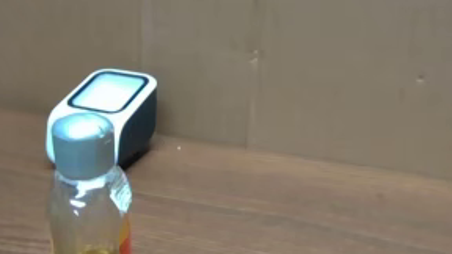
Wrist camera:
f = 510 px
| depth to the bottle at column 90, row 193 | 26.3 centimetres. |
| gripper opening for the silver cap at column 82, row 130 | 2.9 centimetres. |
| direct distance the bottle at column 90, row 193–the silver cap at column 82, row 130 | 3.3 centimetres. |
